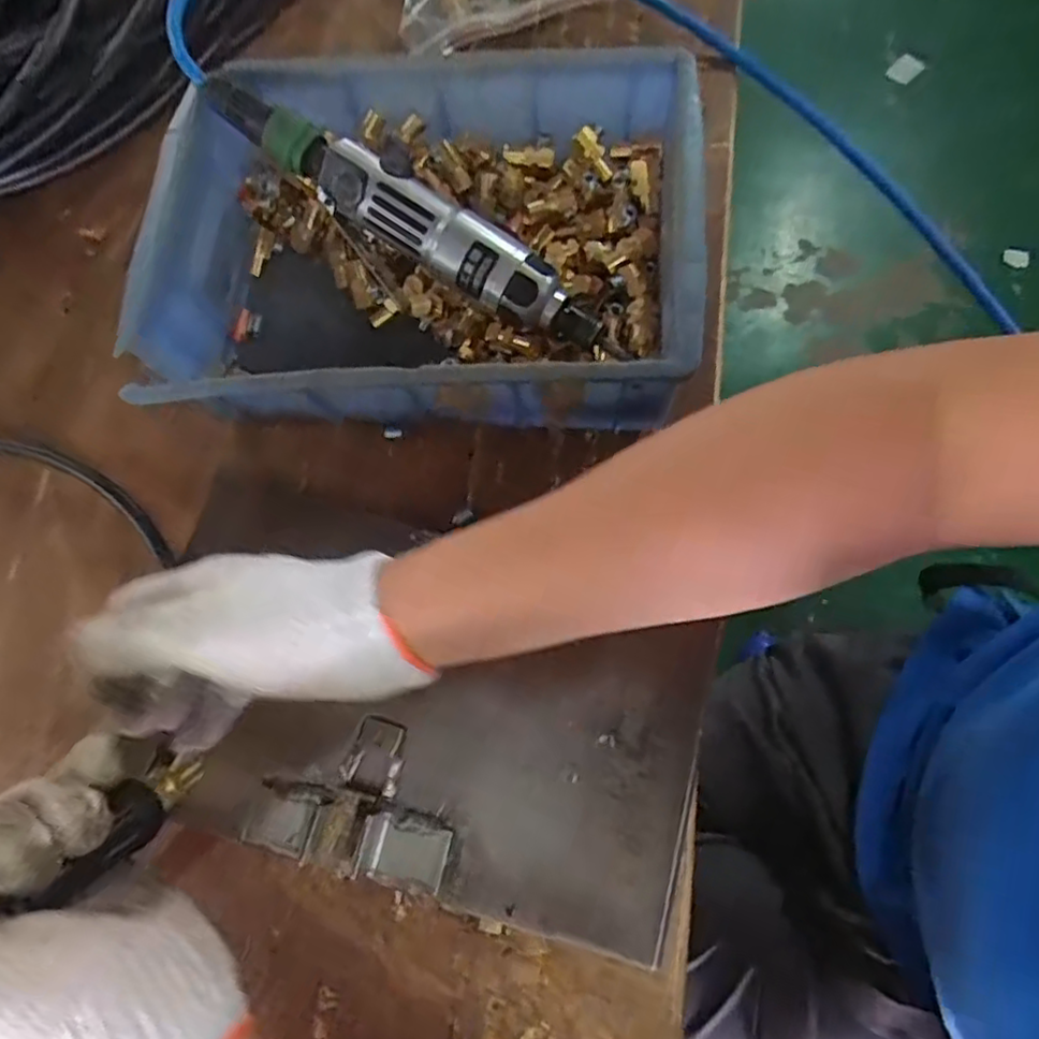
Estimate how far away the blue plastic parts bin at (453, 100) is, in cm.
41.2
